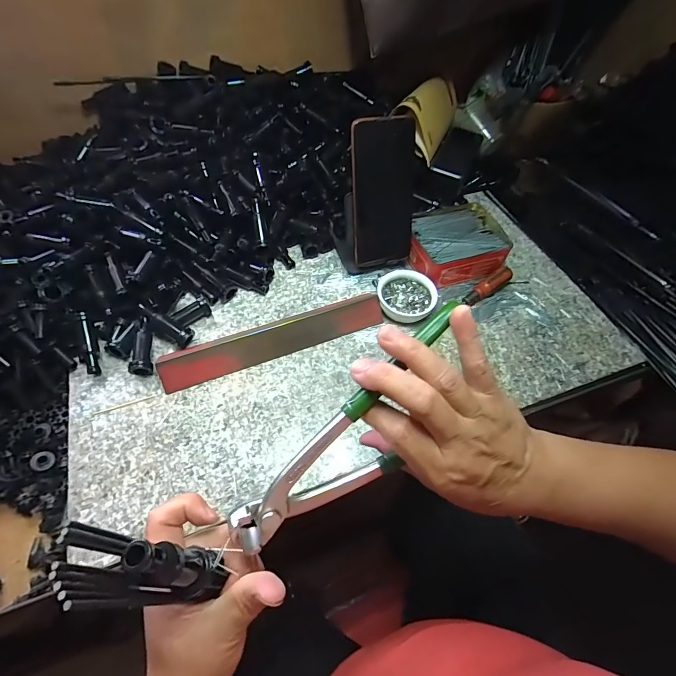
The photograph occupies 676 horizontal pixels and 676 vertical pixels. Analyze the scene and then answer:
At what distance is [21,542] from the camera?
13.48 inches

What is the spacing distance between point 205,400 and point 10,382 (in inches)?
8.00

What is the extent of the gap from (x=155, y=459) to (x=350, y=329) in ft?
0.827

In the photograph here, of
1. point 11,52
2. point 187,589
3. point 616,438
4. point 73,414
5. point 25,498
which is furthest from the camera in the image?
point 616,438

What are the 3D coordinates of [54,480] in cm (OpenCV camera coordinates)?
(-27.0, 13.6, 35.8)

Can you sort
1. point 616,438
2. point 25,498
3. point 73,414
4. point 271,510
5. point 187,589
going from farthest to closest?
1. point 616,438
2. point 73,414
3. point 25,498
4. point 271,510
5. point 187,589

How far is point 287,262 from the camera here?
1.695 feet

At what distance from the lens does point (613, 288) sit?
1.696 feet

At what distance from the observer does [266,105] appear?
55.0cm

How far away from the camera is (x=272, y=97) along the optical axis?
1.849 ft

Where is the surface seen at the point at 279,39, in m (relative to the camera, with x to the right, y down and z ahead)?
(-0.090, -0.457, 0.576)

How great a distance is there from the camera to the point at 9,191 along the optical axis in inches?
19.42

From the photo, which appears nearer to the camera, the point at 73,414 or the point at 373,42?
the point at 73,414

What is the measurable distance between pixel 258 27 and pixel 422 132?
28.6 centimetres

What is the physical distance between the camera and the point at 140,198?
0.481 metres

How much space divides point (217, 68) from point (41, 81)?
9.43 inches

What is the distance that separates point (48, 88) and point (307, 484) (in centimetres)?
64.9

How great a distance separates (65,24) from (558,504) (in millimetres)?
741

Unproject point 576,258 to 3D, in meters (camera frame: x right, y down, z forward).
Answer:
(0.356, -0.119, 0.563)

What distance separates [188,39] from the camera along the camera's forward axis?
53.7 cm

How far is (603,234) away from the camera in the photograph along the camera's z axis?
1.783 feet

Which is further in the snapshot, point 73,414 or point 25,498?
point 73,414

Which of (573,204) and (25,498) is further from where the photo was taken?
(573,204)
